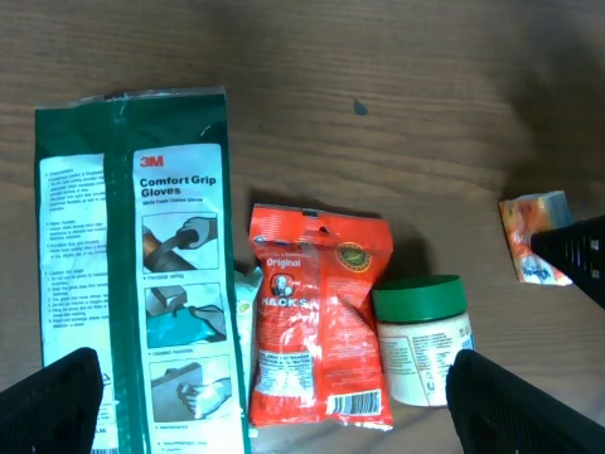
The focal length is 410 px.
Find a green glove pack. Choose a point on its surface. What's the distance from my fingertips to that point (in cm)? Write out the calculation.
Where the fingertips would meet: pixel (267, 372), depth ≈ 9.5 cm
Green glove pack: pixel (132, 150), depth ≈ 28.1 cm
Forward = object depth - fingertip depth = 28.1 - 9.5 = 18.6 cm
Right of the fingertips ≈ -9.5 cm
Down from the fingertips ≈ -8.7 cm
Distance = √(forward² + right² + down²) = √(18.6² + (-9.5)² + (-8.7)²) = 22.6 cm
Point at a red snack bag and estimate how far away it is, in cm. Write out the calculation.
Position in the image: (323, 251)
Edges: (321, 212), (321, 419)
Span in pixels = 419 - 212 = 207 px
Actual span ≈ 15.2 cm
Distance = focal length · actual span / span in pixels = 410 · 15.2 / 207 = 30.1 cm
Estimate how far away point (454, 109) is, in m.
0.37
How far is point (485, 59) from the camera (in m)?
0.38
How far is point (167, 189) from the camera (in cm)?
27.5
